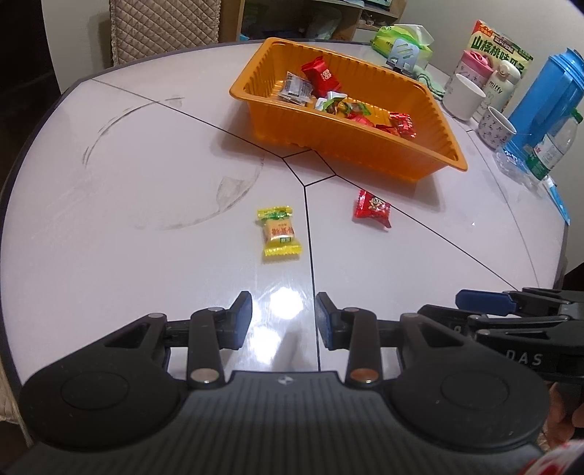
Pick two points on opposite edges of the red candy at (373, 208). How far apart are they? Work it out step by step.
Real size ≈ 3.4 cm
Endpoints: (357, 203), (389, 213)
Size in pixels = sqrt((389 - 357)^2 + (213 - 203)^2) = 34 px
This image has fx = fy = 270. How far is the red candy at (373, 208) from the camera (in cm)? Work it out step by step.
Depth = focal length * real size / size in pixels = 270 * 3.4 / 34 = 27.0 cm
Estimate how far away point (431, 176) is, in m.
0.338
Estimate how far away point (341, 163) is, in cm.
30.9
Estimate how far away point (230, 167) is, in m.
0.274
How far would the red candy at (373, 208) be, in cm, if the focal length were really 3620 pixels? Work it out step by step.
Depth = focal length * real size / size in pixels = 3620 * 3.4 / 34 = 362.0 cm
